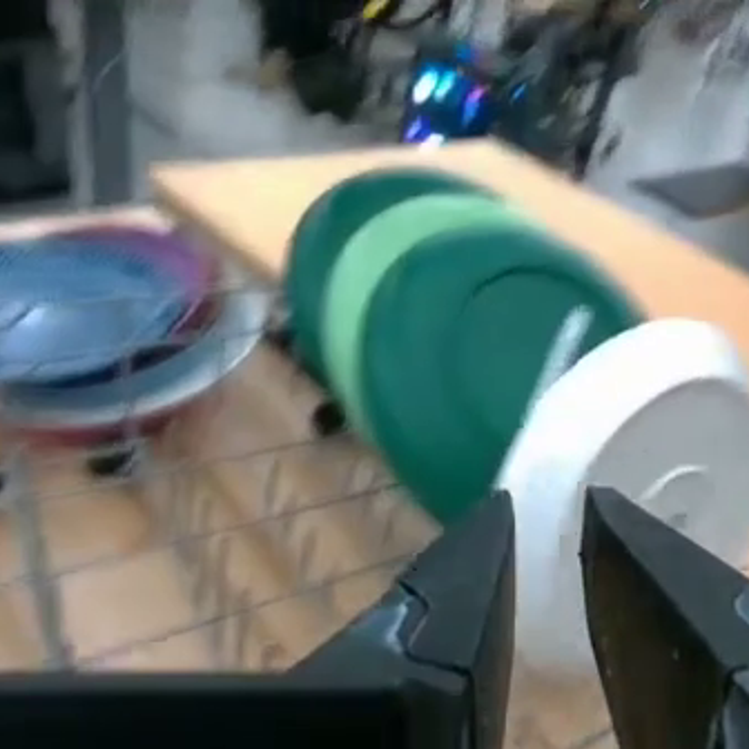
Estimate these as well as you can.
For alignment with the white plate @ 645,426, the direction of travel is right.
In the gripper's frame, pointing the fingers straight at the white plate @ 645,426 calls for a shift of 7.0cm right and 8.7cm down.
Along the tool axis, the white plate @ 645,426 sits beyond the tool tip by 25.1cm.
